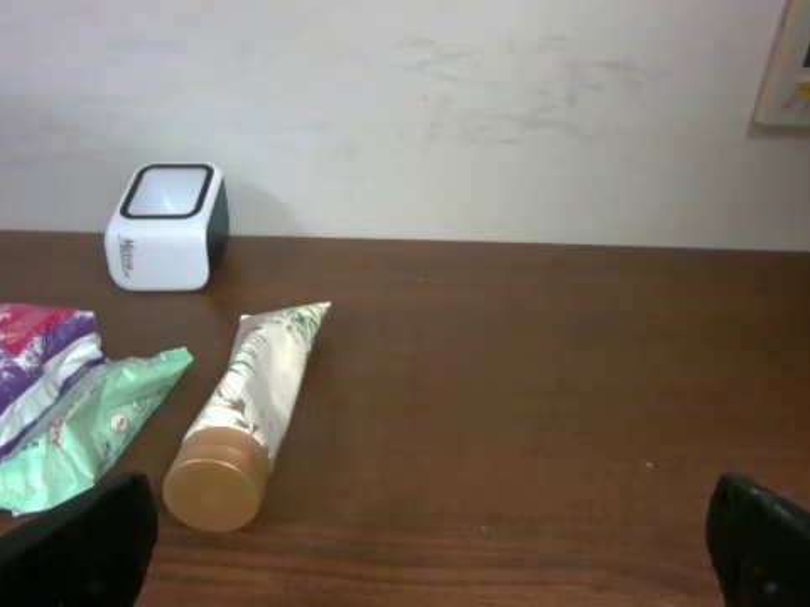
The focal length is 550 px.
Scanning the image column by column from left to right, which do you reach first, the mint-green packet at (71, 447) or the tube at (218, 474)?
The mint-green packet
Going to the tube at (218, 474) after the mint-green packet at (71, 447), would the gripper head right or left?
Right
